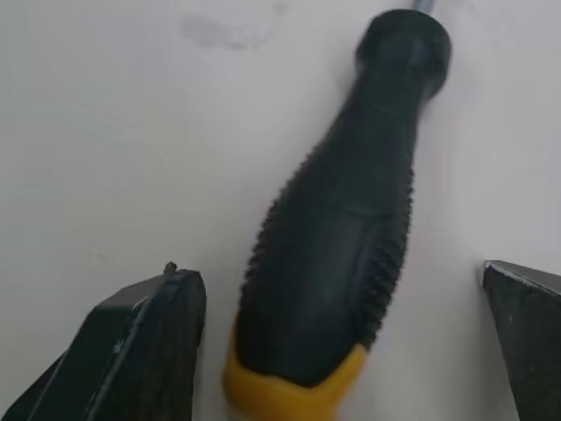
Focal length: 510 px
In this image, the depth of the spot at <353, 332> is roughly 7.8 centimetres.
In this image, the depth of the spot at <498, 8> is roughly 12.6 centimetres.
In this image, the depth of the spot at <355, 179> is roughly 8.6 centimetres.
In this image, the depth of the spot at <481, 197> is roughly 10.7 centimetres.
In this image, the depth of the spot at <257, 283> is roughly 8.4 centimetres.
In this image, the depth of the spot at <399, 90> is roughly 9.7 centimetres.
